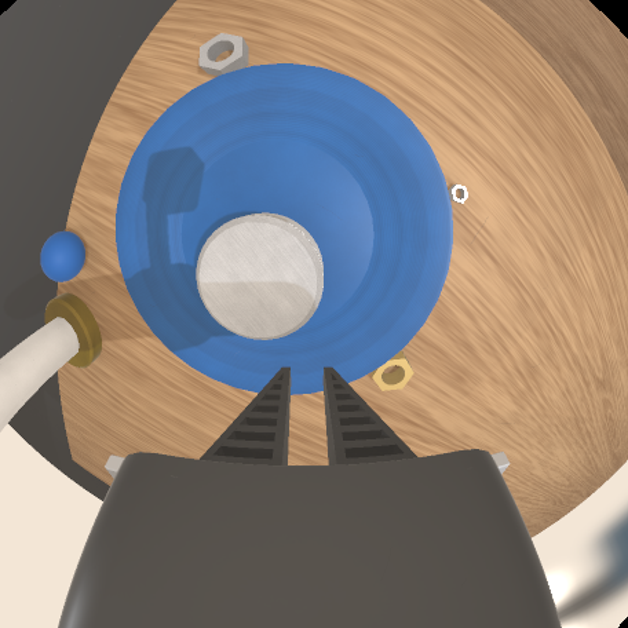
1. So how far is the plate at (309, 176) from the can at (260, 276)?
Approx. 77 millimetres.
2. Identify whichever of the plate at (309, 176) and the nut at (394, 376) lies farther from the camera.
The nut.
3. From this vantage point, how far off is the can at (260, 276)?
Approx. 164 millimetres.
4. Depth of the ball at (62, 256) from the viewer?
Approx. 157 millimetres.
